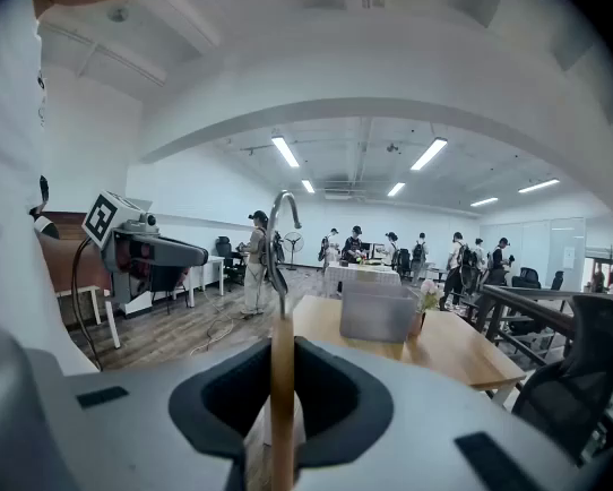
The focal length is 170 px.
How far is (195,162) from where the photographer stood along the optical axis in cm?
245.5

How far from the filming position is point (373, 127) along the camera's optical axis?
3.126 m

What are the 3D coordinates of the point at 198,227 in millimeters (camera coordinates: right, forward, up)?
(-1989, 2796, 354)

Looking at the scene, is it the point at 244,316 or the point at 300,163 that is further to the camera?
the point at 300,163

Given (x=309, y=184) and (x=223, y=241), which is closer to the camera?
(x=223, y=241)

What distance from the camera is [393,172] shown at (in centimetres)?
504.3

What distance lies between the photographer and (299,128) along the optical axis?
3.004m

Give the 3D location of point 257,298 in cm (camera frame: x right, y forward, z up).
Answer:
(-71.7, 236.8, -77.6)

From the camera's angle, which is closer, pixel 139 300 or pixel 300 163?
pixel 139 300

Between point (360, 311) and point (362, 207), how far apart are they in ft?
19.653

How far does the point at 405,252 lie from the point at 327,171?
389.5 centimetres

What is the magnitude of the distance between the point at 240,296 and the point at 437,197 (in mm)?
6941

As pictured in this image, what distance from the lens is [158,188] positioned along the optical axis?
72.87 inches

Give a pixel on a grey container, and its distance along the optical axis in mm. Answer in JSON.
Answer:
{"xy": [379, 309], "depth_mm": 726}

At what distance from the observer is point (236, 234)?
13.282ft

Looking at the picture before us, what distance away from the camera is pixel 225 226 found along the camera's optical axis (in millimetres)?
3592

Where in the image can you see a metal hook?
(269,233)

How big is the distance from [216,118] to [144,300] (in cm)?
250.5

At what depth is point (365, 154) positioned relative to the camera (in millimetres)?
3958
